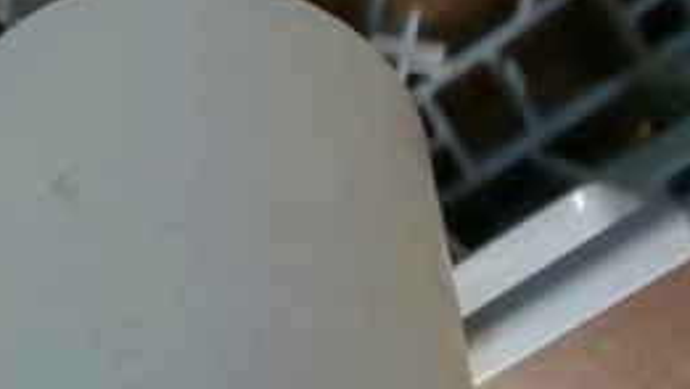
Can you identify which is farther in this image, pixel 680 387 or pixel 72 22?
pixel 680 387

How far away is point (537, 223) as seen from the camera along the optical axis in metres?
0.190

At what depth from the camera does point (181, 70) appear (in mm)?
90

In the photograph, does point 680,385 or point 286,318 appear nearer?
point 286,318

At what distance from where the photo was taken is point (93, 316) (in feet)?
0.242

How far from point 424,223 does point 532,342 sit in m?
0.073

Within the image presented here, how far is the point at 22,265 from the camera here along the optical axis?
0.078m

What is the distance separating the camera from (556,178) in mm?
245

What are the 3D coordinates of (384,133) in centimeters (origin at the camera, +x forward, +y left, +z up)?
(10.2, -0.4, 0.7)

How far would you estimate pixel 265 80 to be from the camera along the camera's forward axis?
9.2cm

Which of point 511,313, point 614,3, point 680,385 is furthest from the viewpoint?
point 680,385

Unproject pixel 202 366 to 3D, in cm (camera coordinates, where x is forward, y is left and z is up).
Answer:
(7.2, 1.2, -1.5)

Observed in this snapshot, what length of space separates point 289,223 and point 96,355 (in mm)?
23

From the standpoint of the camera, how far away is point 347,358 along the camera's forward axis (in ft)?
0.260

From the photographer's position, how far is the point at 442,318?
9.5 cm

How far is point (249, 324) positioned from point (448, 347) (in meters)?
0.026

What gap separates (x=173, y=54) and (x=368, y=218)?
2.7 centimetres

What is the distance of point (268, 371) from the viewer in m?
0.074

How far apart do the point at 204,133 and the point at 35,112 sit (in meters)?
0.019

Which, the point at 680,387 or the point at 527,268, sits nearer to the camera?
the point at 527,268

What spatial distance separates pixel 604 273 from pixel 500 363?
0.024 m

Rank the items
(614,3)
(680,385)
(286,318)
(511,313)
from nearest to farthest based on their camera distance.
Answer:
(286,318)
(511,313)
(614,3)
(680,385)

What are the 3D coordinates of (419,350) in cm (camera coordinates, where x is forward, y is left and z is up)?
(8.7, -0.7, -1.6)
